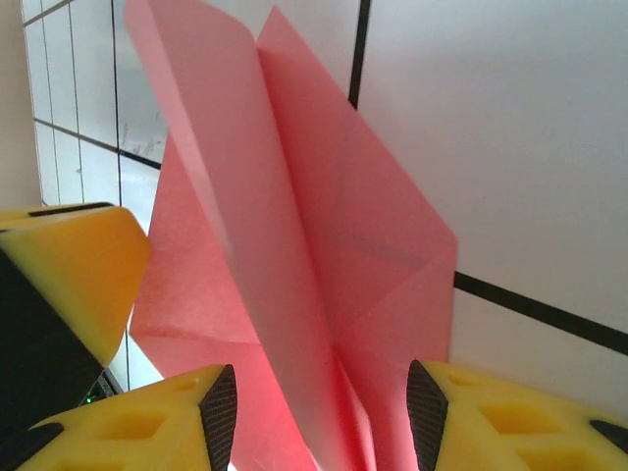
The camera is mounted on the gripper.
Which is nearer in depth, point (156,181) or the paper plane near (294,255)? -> paper plane near (294,255)
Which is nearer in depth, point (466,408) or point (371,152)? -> point (466,408)
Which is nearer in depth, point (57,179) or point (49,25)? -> point (49,25)
